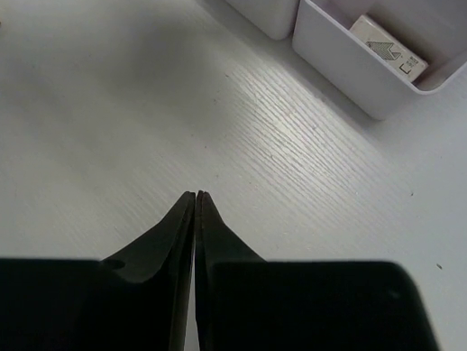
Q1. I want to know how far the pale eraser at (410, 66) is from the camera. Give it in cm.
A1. 22.9 cm or so.

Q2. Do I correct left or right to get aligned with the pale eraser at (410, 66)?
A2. Confirmed: right.

